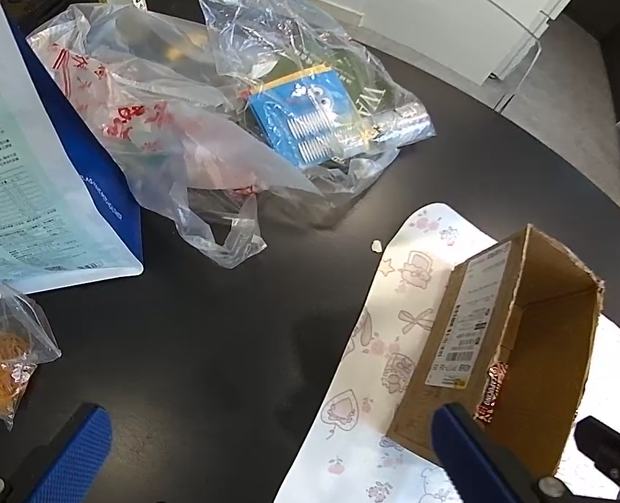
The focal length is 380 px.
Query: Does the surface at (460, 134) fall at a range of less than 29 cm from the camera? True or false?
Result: false
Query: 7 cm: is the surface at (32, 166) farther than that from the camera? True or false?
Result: true
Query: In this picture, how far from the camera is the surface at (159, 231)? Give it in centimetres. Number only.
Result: 36.0
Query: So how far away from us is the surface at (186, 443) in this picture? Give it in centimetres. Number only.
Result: 30.6
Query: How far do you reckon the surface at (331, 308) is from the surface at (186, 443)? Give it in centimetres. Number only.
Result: 19.0
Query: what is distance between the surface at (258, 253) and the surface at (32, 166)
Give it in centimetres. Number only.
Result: 23.1
